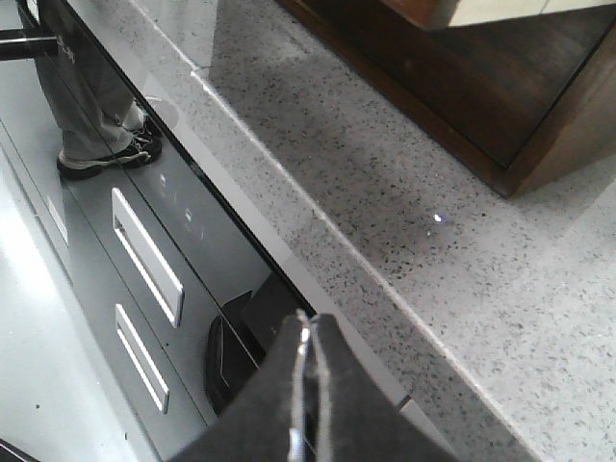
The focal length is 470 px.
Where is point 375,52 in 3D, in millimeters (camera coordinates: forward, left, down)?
(336, -46, -120)

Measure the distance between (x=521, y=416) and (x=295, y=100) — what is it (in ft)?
0.71

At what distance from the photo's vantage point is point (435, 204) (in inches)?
10.55

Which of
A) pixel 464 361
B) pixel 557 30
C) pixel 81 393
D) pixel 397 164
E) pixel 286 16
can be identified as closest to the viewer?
pixel 464 361

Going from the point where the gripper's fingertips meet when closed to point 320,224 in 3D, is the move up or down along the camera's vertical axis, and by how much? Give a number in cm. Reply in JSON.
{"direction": "up", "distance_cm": 3.0}

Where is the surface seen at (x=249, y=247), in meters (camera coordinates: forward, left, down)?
(0.318, 0.042, 0.018)

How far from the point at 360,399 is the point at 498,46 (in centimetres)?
24.4

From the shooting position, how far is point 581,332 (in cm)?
22.7

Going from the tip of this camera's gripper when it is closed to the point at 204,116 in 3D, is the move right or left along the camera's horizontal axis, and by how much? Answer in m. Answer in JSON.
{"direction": "left", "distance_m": 0.069}

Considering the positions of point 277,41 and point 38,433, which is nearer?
point 277,41

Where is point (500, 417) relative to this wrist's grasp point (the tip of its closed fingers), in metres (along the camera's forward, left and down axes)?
(0.067, -0.072, 0.044)

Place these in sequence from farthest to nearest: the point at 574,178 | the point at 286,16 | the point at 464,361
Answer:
the point at 286,16, the point at 574,178, the point at 464,361

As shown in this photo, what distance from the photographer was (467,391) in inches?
7.60

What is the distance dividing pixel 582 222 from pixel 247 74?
0.764 feet

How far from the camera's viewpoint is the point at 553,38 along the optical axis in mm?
239

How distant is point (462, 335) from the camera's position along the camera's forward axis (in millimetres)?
207

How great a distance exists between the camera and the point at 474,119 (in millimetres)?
289

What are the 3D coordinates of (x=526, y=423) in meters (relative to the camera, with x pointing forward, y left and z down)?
(0.184, -0.083, 0.078)

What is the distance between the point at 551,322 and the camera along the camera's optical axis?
0.23 m

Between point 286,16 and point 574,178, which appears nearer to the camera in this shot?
point 574,178

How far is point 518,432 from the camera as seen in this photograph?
0.18m

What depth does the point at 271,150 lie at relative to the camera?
0.26 m

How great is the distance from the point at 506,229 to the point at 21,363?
1141 millimetres

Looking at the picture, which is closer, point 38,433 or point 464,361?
point 464,361

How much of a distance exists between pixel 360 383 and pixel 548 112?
225 millimetres

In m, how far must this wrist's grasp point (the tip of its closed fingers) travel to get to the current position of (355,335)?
0.13

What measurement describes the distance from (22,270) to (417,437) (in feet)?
4.57
